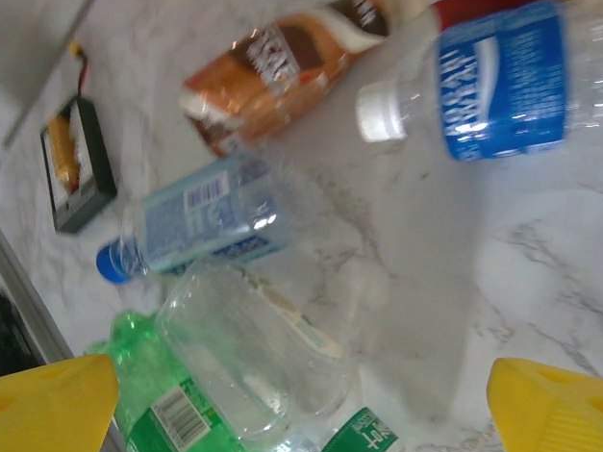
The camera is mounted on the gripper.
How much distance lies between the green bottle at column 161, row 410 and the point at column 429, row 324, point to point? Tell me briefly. The distance is about 144 mm.
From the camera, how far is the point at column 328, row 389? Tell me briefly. Its depth is about 199 mm.
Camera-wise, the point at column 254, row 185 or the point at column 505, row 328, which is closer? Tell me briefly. Going with the point at column 505, row 328.
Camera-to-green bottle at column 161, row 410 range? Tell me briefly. Somewhere near 189 mm.
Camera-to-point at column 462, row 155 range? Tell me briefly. Its depth is about 176 mm.
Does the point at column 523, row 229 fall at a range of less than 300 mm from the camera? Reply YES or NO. YES
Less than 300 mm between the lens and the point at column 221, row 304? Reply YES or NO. YES
